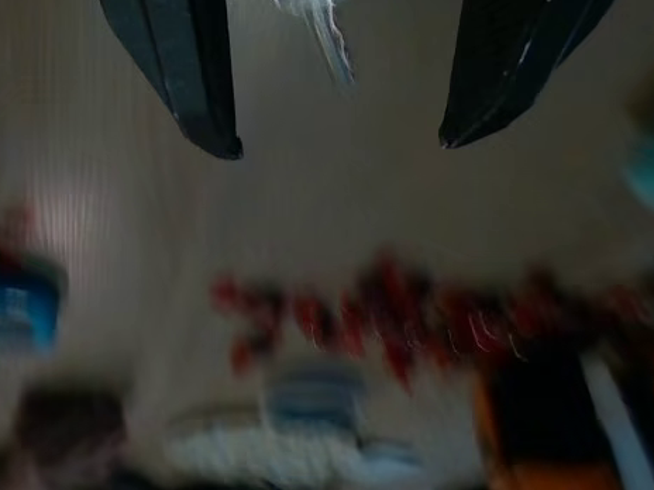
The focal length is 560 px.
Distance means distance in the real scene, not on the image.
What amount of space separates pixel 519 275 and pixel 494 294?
2.1cm

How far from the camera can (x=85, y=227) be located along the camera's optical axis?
277mm

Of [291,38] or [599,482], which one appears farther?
[599,482]

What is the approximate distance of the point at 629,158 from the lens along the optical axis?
0.226 m

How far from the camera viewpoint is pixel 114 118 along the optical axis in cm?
21.4

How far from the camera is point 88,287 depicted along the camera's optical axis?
32.5 centimetres

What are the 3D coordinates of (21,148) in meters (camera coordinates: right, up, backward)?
(-0.130, 0.041, -0.230)

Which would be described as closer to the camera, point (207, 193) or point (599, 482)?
point (207, 193)

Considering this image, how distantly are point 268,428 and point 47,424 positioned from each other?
0.191m

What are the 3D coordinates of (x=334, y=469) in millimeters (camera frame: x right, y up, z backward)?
(8, -251, -636)

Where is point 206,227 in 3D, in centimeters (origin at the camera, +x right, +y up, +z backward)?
(-5.9, 0.9, -27.3)

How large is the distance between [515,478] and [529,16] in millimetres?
343

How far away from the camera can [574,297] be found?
1.043 ft

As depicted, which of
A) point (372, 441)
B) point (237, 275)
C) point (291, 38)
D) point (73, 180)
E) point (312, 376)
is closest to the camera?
point (291, 38)

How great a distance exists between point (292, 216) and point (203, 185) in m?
0.044

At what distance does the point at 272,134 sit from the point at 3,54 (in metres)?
0.100

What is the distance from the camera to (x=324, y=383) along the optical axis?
1.378ft

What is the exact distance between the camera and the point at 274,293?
32.2 cm

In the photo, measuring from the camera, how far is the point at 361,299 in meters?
0.321

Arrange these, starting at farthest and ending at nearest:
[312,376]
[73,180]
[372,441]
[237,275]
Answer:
[372,441]
[312,376]
[237,275]
[73,180]

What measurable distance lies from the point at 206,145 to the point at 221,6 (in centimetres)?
2.3

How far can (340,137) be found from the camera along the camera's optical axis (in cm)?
22.0
